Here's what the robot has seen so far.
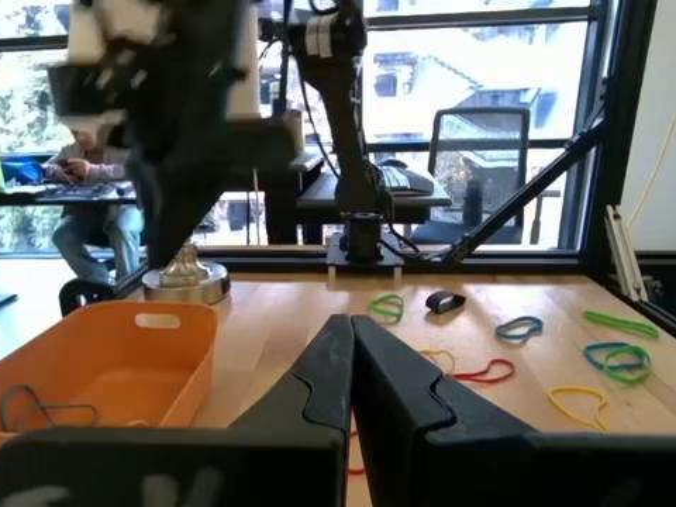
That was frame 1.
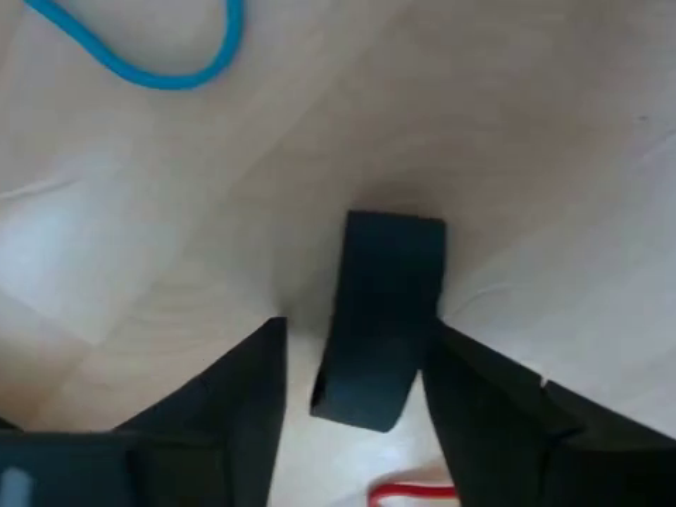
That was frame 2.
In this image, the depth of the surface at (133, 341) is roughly 10.9 cm.
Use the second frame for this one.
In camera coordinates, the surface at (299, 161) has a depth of 8.1 cm.
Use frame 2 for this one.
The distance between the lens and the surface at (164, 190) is 8.6 cm.
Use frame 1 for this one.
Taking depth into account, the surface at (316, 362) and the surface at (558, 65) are 299.7 cm apart.
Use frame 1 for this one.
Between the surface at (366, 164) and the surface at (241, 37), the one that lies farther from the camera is the surface at (366, 164).
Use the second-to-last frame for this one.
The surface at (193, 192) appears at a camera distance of 29.3 cm.
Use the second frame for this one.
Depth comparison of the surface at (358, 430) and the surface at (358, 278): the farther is the surface at (358, 430).
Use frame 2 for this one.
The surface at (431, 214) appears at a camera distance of 8.6 cm.
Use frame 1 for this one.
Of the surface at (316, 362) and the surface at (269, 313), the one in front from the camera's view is the surface at (316, 362).
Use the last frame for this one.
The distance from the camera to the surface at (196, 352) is 10.9 cm.
